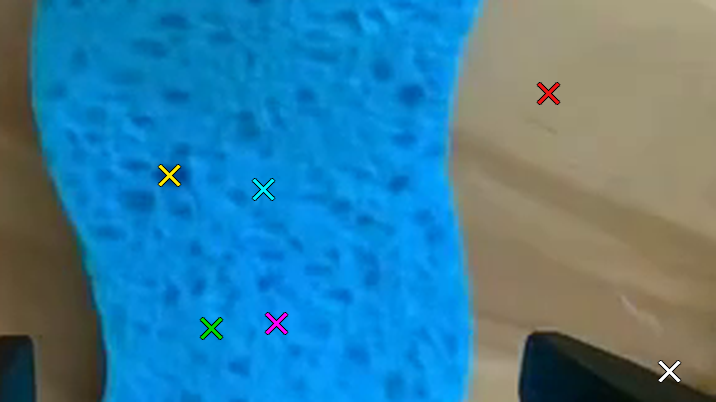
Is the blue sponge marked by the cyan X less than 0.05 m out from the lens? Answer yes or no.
no
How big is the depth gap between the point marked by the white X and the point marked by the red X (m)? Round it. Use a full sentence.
How much farther the point marked by the white X is than the point marked by the red X from the camera: 0.03 m.
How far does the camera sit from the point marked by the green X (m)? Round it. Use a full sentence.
The camera sees the point marked by the green X at a depth of 0.13 m.
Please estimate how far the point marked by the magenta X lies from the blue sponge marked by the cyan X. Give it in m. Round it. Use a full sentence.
The segment joining the point marked by the magenta X and the blue sponge marked by the cyan X has a length of 0.02 m.
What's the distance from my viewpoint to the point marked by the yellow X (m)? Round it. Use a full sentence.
The depth at the point marked by the yellow X is 0.12 m.
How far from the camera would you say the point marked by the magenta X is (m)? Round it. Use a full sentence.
Seen from the camera, the point marked by the magenta X lies at a depth of 0.13 m.
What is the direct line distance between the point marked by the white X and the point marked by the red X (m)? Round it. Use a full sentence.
The point marked by the red X lies at a distance from the point marked by the white X of about 0.07 m.
